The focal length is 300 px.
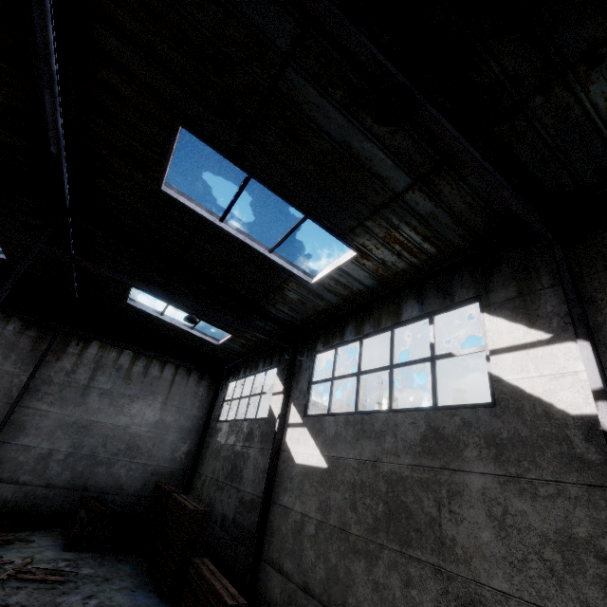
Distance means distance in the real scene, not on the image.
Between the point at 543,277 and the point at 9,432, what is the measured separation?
1805 centimetres

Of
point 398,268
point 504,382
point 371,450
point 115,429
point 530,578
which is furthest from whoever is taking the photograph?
point 115,429

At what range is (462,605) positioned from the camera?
4.18 m

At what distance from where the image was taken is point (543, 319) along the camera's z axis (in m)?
4.71

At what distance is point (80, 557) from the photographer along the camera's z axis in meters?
9.38

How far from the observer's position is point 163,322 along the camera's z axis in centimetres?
1420

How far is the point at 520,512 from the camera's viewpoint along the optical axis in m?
4.05

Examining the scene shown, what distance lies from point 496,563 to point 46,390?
53.7 feet

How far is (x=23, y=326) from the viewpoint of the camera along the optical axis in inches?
525

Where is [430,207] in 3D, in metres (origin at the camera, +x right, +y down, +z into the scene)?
(2.35, -1.79, 5.64)

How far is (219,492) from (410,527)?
9.15 metres

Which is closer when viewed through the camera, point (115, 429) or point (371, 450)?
point (371, 450)

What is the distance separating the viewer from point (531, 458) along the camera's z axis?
4.17 meters

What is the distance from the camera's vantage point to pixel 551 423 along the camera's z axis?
414 centimetres

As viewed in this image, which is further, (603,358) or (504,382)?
(504,382)

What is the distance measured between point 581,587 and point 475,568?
1.22 metres

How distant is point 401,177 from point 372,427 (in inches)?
203

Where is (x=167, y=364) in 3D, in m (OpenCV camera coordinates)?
(-7.19, 3.23, 16.03)

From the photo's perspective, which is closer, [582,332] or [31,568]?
[582,332]

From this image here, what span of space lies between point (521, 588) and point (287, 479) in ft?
19.4

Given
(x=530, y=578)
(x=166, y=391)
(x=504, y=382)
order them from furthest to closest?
1. (x=166, y=391)
2. (x=504, y=382)
3. (x=530, y=578)

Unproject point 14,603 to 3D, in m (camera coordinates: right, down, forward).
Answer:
(-6.15, 6.39, 6.46)

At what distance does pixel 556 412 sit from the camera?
4141mm
